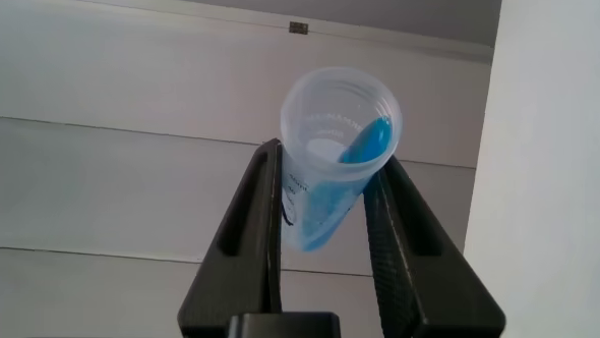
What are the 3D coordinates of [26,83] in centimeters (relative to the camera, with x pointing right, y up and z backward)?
(-75.6, 23.5, -87.2)

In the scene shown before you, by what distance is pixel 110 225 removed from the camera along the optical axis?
1.03 m

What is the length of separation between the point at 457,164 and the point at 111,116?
1.11 m

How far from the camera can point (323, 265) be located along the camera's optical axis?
1.08 meters

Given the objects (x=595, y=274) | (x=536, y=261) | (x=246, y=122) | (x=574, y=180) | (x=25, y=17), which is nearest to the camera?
(x=595, y=274)

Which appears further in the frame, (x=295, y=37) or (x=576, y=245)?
(x=295, y=37)

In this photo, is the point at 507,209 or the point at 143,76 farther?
the point at 143,76

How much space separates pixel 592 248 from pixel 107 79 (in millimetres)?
994

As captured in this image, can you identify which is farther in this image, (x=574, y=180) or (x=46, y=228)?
(x=46, y=228)

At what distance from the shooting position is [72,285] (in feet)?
3.30

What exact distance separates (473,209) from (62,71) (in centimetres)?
98.9

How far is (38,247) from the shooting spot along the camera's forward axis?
1011 mm

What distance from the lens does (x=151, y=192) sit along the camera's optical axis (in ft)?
3.40

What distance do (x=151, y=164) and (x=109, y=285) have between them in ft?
1.33

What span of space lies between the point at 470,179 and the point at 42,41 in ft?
4.23

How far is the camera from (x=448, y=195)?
3.649 feet

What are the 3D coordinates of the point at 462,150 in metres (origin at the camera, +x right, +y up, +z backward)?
(0.509, 0.059, -1.046)

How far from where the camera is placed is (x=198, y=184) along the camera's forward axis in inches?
41.18

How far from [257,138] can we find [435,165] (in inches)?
23.33

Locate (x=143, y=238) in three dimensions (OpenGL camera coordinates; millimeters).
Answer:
(-502, -224, -1038)

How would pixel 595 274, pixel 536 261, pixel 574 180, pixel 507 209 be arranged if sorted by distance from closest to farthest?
pixel 595 274 < pixel 574 180 < pixel 536 261 < pixel 507 209

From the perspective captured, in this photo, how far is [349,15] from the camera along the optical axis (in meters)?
0.96

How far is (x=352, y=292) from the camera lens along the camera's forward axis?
1094 mm
